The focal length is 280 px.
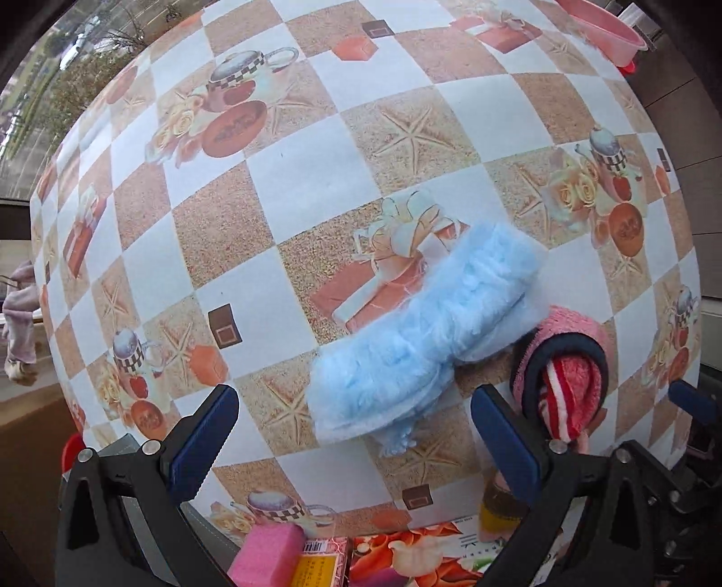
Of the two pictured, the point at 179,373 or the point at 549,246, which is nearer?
the point at 549,246

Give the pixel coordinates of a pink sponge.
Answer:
(266, 555)

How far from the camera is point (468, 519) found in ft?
0.51

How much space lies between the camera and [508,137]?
131mm

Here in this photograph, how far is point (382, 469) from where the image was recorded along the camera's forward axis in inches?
6.37

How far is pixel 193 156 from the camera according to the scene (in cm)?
15.2

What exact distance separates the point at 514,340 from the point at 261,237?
5.79 inches

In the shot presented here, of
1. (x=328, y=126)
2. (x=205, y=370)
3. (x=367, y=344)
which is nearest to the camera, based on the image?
(x=367, y=344)

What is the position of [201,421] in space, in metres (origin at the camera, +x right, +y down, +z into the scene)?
(-0.051, 0.038, 0.078)

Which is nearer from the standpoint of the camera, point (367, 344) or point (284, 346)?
point (367, 344)

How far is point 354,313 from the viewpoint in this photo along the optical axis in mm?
153

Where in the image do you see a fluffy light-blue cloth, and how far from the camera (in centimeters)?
(419,342), 11.4 centimeters

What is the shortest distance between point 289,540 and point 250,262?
21.0 centimetres

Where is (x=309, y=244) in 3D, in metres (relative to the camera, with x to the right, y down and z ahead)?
(-0.025, -0.036, 0.152)

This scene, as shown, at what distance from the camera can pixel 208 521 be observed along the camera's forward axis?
190 mm

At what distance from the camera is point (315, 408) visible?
116 mm

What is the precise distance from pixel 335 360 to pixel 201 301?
0.11 metres

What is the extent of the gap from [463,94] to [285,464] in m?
0.28

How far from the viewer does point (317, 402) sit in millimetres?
115
